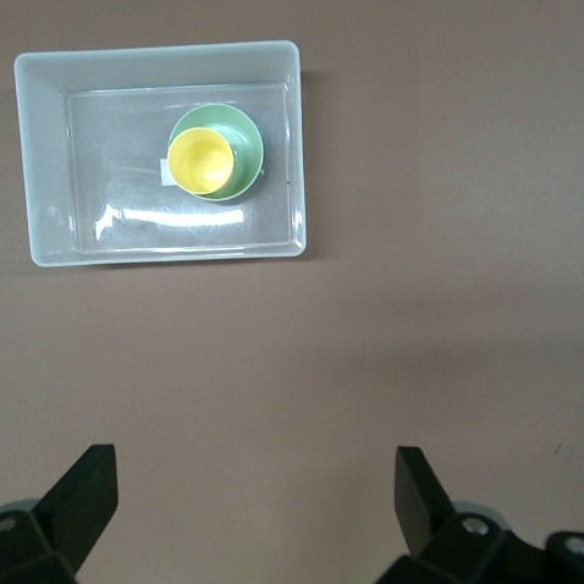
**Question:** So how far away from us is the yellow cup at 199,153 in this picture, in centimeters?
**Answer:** 56.3 cm

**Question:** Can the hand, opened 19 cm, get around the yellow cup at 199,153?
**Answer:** Yes

